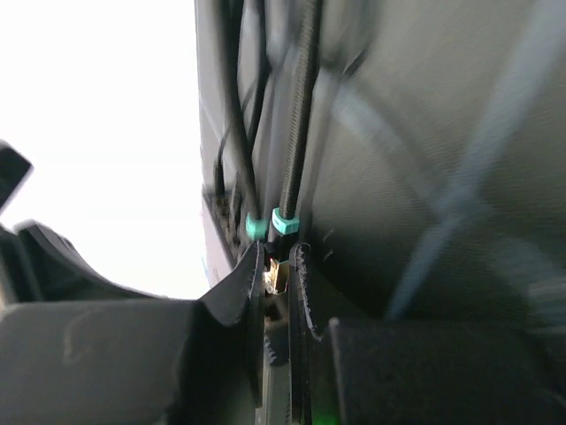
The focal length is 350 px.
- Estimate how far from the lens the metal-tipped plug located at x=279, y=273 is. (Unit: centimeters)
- approx. 14.9 centimeters
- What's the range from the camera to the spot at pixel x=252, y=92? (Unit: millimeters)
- approx. 179 millimeters
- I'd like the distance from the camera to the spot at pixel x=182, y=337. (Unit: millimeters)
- approx. 35 millimeters
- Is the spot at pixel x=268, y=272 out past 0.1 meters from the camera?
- yes
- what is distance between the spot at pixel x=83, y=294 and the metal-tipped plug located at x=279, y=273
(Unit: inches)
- approx. 3.9 inches
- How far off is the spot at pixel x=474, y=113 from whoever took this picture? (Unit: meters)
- approx. 0.065 meters
